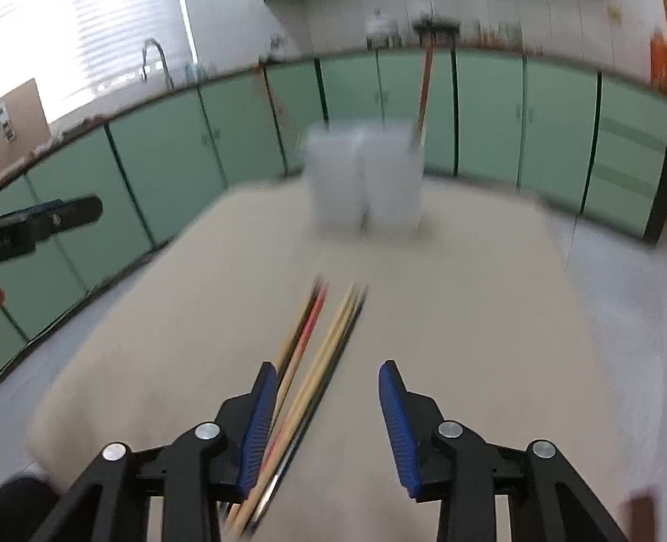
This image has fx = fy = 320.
depth of pixel <309, 476>:
184 millimeters
depth of pixel <311, 69>:
1818 millimeters
depth of pixel <61, 283>:
1113 millimeters
